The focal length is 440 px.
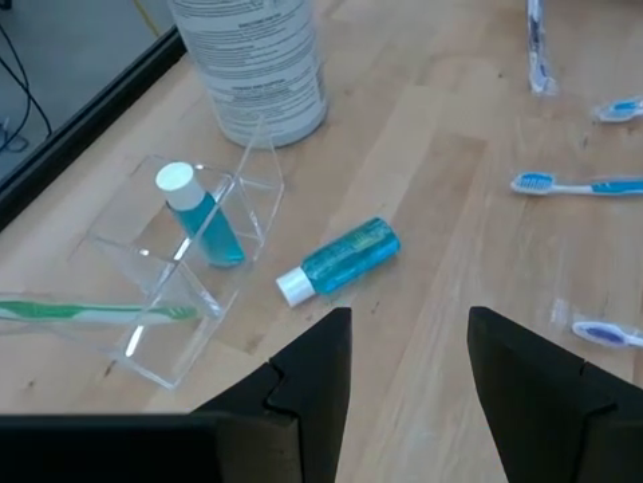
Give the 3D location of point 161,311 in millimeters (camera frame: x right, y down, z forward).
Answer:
(-102, 45, 290)

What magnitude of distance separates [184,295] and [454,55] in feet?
1.159

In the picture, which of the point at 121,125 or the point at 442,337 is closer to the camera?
the point at 442,337

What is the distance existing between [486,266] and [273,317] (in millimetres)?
157

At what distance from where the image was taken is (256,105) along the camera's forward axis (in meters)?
0.357

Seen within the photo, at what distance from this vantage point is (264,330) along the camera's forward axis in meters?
0.305

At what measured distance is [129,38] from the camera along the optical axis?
2120mm

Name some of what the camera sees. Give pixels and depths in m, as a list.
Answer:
- blue toothpaste tube [200, 223]: 0.282 m
- green toothbrush [70, 311]: 0.245 m

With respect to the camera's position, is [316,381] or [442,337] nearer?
[316,381]

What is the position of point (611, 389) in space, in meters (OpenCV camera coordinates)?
(0.043, 0.022, 0.060)

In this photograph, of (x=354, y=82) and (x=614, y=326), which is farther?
(x=354, y=82)

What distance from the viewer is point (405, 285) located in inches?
12.11

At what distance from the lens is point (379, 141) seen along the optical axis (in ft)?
1.273

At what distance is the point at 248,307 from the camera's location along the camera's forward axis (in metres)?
0.317

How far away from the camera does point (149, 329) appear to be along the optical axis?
1.047ft

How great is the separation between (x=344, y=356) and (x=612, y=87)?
43.9 cm

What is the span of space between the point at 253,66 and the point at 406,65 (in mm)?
186

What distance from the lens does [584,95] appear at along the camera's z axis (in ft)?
1.265
